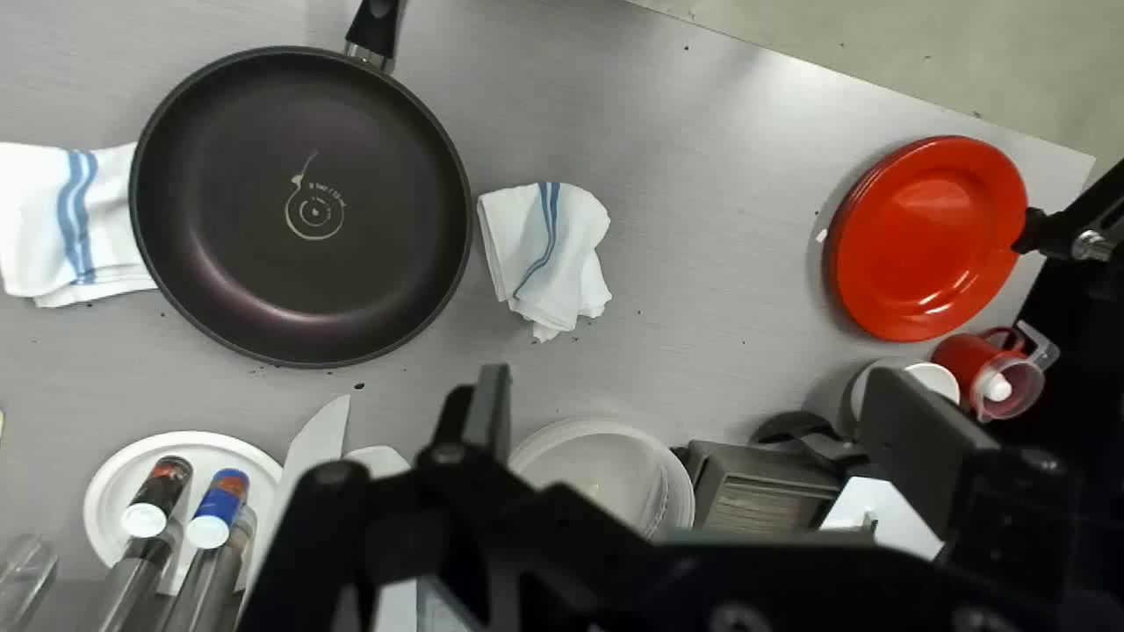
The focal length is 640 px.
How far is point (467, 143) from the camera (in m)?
0.674
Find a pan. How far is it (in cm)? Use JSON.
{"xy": [306, 219], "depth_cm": 66.4}
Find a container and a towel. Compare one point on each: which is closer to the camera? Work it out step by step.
Container: pixel (654, 462), depth ≈ 79.9 cm
Towel: pixel (549, 249), depth ≈ 69.9 cm
Compare the depths: 69.9 < 79.9
Closer to the camera: towel
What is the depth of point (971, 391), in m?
0.815
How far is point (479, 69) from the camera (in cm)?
65.1
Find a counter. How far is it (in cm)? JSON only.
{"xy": [693, 238], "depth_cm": 75.3}
